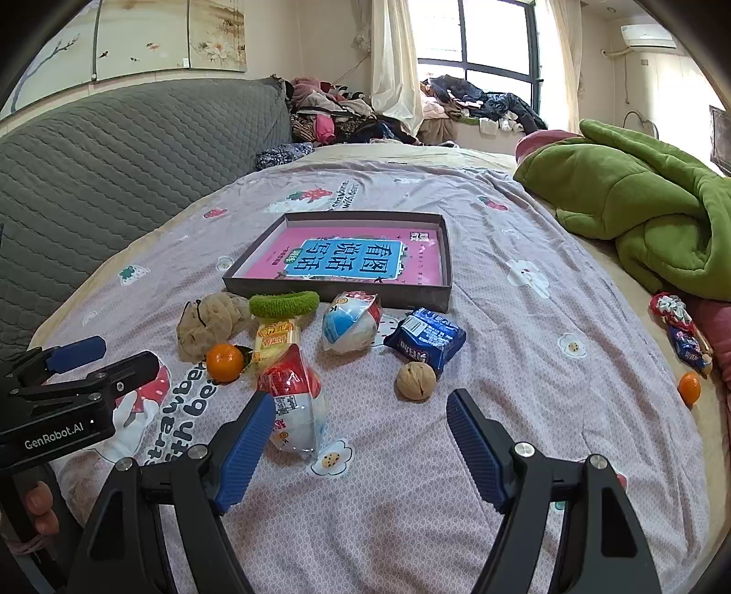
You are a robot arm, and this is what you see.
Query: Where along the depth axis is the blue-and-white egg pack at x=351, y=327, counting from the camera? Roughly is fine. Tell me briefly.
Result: 0.24 m or so.
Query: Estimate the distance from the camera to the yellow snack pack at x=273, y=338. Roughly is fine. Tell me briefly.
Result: About 0.25 m from the camera.
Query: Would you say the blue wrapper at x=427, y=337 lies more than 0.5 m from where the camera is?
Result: no
